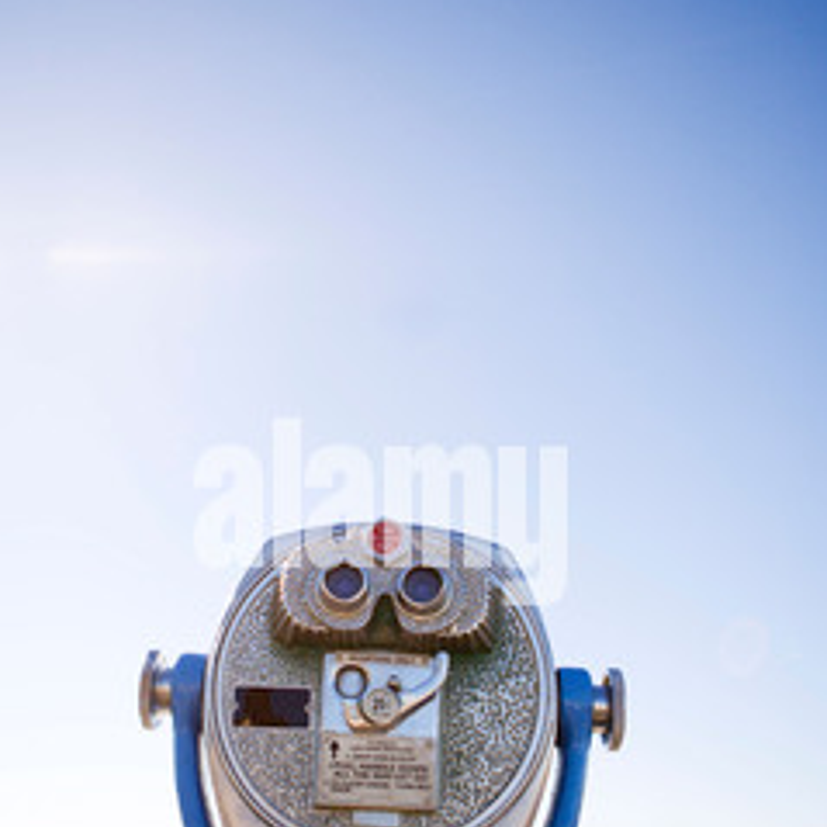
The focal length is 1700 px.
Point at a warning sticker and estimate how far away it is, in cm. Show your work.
Location: (378, 773)
Endpoints: (320, 766), (437, 776)
Size in pixels = sqrt((437 - 320)^2 + (776 - 766)^2) = 117 px
Physical size ≈ 10.1 cm
Depth = focal length * physical size / size in pixels = 1700 * 10.1 / 117 = 146.8 cm
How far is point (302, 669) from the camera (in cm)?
149.7
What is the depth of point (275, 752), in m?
1.466
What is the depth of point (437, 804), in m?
1.455
